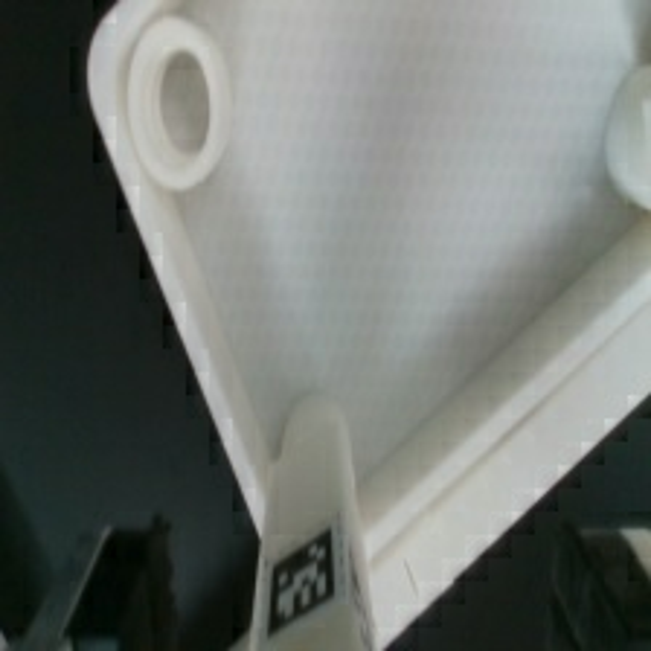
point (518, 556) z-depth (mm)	227
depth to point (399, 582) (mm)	196
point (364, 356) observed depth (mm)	205
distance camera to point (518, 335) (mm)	204
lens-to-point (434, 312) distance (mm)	203
